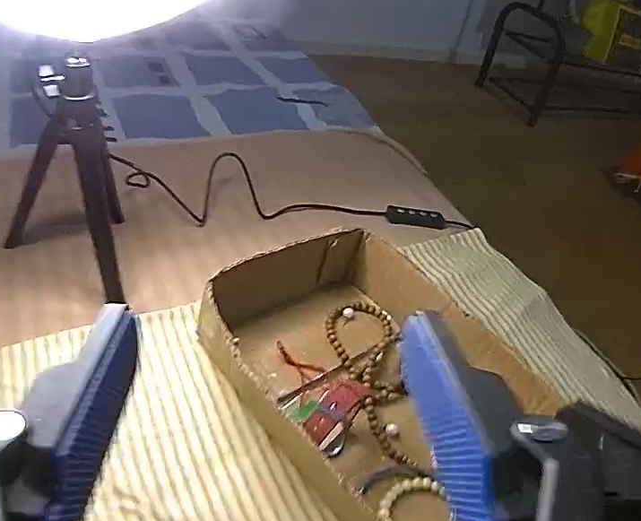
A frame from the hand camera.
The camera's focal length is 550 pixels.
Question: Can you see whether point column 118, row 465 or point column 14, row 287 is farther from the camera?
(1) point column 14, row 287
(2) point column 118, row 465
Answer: 1

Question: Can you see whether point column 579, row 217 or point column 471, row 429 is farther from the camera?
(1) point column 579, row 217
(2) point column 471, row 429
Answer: 1

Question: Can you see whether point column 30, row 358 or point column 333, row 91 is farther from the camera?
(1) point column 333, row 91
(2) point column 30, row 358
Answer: 1

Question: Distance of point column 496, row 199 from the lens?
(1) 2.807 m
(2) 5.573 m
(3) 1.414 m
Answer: 3

